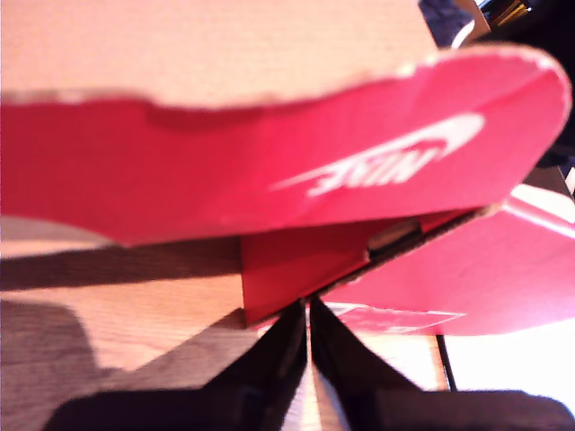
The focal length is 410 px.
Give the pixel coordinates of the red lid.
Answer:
[314,171]

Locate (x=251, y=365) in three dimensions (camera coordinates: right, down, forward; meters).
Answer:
(-0.010, 0.031, 0.088)

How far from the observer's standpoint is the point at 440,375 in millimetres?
241

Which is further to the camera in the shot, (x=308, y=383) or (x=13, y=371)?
(x=308, y=383)

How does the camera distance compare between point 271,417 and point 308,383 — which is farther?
point 308,383

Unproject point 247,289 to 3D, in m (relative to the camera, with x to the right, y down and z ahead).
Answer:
(-0.022, 0.029, 0.178)

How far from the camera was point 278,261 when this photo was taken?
6.15 inches

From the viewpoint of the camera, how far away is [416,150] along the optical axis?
0.07 meters

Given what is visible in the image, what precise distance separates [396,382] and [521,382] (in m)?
0.27

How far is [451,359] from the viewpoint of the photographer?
0.830 ft

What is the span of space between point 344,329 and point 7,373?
0.332 feet

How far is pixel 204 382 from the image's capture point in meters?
0.15

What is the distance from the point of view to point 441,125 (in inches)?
2.74

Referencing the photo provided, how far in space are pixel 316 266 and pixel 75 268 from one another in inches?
3.42

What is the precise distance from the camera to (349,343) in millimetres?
97

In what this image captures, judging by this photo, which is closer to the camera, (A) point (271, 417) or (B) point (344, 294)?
(A) point (271, 417)

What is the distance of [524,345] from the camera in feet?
1.05

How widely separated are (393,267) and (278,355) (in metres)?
0.04
